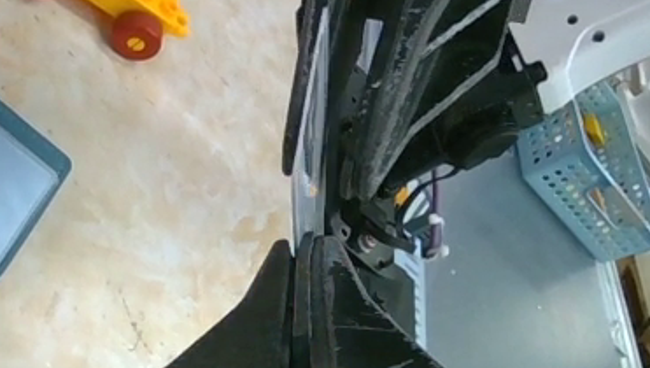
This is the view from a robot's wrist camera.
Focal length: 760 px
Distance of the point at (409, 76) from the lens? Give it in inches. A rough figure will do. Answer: 7 in
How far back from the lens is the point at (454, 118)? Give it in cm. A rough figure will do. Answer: 50 cm
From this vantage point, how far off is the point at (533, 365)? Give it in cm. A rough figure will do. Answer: 68 cm
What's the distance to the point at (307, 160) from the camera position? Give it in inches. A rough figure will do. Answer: 7 in
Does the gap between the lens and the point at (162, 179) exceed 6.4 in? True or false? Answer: true
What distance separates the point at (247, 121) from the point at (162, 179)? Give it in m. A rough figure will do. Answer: 0.10 m
